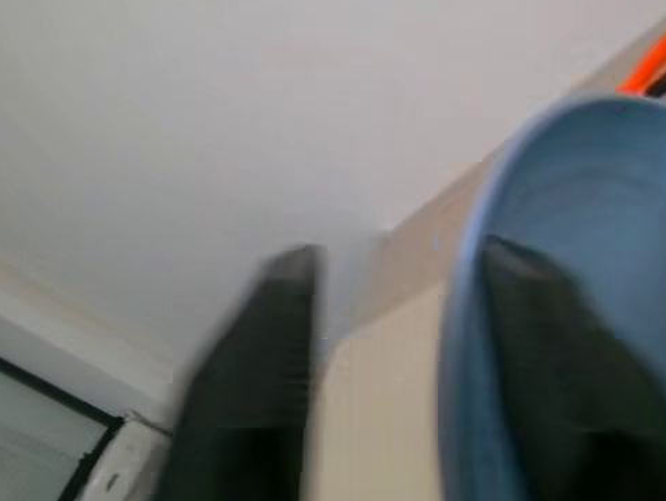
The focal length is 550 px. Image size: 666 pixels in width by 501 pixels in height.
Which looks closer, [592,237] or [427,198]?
[592,237]

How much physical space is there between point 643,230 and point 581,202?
2.4 cm

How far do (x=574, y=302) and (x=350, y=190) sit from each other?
2.547ft

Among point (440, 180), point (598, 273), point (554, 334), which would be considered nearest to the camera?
point (554, 334)

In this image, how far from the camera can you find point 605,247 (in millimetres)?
141

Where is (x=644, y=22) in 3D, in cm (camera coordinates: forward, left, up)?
(53.9, -31.9, 23.3)

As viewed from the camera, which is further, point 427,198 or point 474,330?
point 427,198

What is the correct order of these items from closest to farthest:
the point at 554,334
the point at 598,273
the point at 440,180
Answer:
the point at 554,334, the point at 598,273, the point at 440,180

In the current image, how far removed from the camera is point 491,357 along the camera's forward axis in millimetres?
78

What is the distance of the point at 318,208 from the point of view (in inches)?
35.10

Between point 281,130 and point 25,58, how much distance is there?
1.391 feet

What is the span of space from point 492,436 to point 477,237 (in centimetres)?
3.4

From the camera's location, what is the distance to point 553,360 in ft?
0.222

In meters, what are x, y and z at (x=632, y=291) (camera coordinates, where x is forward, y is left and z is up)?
(0.143, -0.079, -0.011)

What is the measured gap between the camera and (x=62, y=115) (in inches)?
35.44

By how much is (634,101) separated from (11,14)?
0.920 metres

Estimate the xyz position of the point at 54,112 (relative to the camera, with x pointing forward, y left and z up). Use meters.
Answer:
(0.903, 0.465, 0.230)

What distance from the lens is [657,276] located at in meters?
0.146

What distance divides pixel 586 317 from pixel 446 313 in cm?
2.5

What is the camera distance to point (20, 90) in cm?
88.9

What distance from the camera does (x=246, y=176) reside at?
87.9 centimetres

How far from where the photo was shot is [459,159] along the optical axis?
29.46 inches

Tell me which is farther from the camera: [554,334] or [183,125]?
[183,125]
